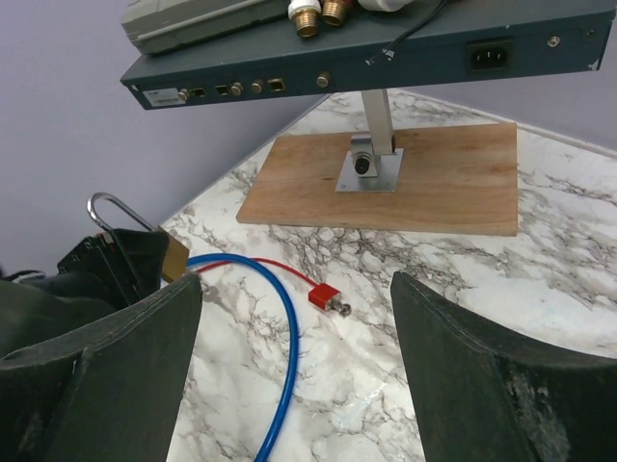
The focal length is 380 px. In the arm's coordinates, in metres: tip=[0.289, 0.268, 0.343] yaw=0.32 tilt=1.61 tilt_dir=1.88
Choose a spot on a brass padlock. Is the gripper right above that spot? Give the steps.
Brass padlock: pixel (174, 264)
Going straight down, the gripper lands at: (398, 459)
Error right in the image ≈ -0.182 m
Error up in the image ≈ 0.153 m
Image right, in the arm's axes = (cos(yaw), sin(yaw)) = (cos(0.32), sin(0.32)) = (0.949, 0.315)
Image up, in the arm's axes = (-sin(yaw), cos(yaw)) = (-0.315, 0.949)
Move = error right * image right + error up * image up = -0.182 * (0.949, 0.315) + 0.153 * (-0.315, 0.949) = (-0.221, 0.088) m
Target = tip + move = (0.289, 0.268) + (-0.221, 0.088) = (0.068, 0.356) m
Distance to move = sqrt((-0.221)^2 + 0.088^2) = 0.238 m
Lined up (within 0.02 m)? 0.238 >= 0.02, so no
